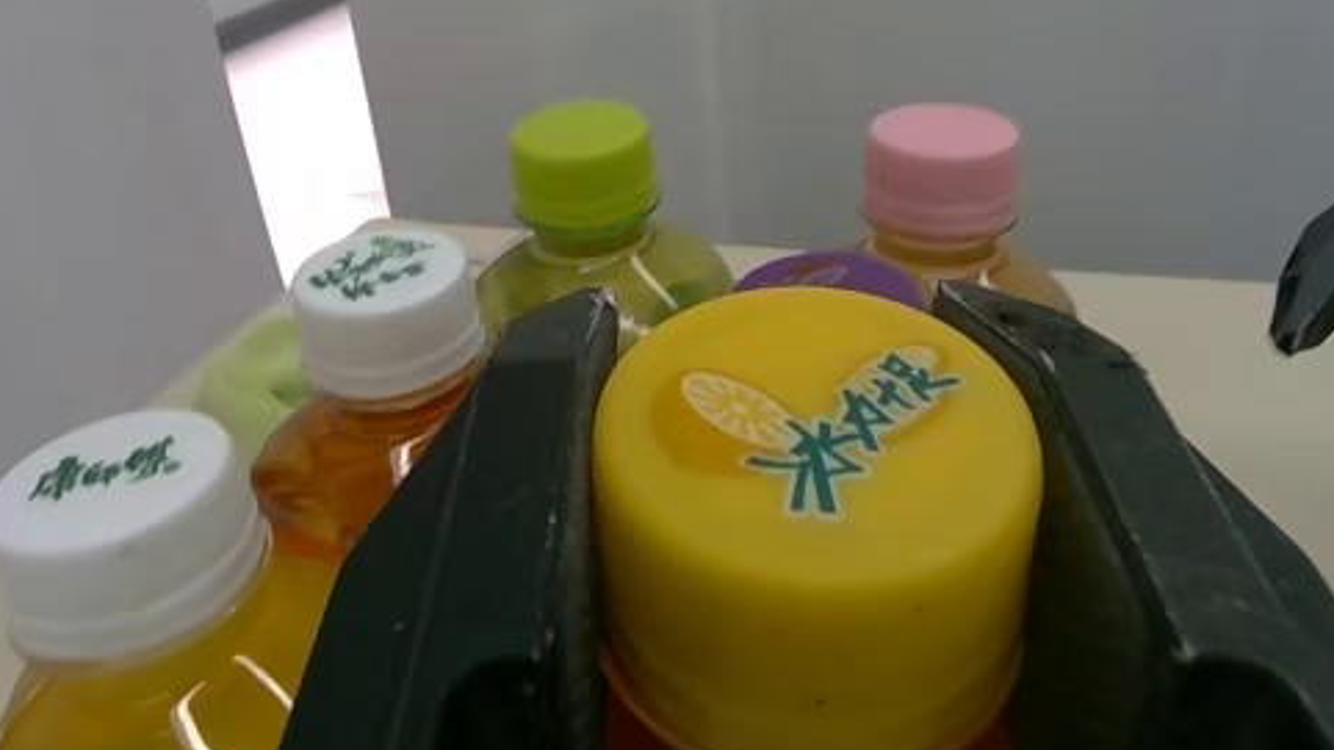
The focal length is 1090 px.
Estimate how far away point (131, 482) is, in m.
0.133
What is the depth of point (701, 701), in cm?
6.9
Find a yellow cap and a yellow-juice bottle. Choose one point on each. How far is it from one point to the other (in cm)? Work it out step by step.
Yellow cap: pixel (817, 463), depth ≈ 7.0 cm
Yellow-juice bottle: pixel (159, 615), depth ≈ 12.7 cm
Difference across the image ≈ 7.7 cm
Depth difference = 12.7 - 7.0 = 5.7 cm
Straight-line distance = √(difference across the image² + depth difference²) = √(7.7² + 5.7²) = 9.6 cm
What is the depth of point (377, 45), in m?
0.996
